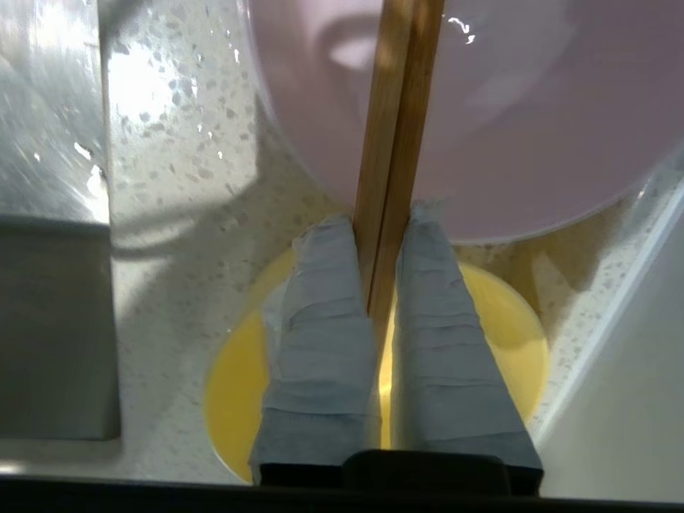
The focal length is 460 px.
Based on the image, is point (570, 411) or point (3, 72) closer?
point (570, 411)

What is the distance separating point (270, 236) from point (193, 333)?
0.184ft

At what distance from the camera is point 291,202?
16.8 cm

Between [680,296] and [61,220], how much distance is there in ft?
1.344

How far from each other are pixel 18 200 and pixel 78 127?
82 mm

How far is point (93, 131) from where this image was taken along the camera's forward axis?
34.6 centimetres

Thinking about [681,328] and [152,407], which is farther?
[152,407]

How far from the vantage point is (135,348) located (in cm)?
19.2

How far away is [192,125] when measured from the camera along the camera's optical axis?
0.150 m

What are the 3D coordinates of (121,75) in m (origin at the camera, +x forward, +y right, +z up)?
(0.140, -0.069, 0.056)

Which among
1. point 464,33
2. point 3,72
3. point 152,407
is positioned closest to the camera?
point 464,33

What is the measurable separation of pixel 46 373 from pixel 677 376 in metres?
0.324

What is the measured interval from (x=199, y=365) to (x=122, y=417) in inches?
1.96

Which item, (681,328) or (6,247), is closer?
(681,328)

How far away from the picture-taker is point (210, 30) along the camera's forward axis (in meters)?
0.138

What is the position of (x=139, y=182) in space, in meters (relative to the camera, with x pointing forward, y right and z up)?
(0.157, -0.070, 0.026)

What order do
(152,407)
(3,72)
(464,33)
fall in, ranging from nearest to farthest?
(464,33)
(152,407)
(3,72)

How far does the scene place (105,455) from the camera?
227 mm

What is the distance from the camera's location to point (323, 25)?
0.134 meters

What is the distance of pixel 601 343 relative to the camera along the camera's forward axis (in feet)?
0.556

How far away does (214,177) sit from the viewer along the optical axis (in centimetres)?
16.0

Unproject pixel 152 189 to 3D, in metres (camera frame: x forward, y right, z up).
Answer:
(0.159, -0.067, 0.023)

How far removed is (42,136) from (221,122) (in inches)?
10.77
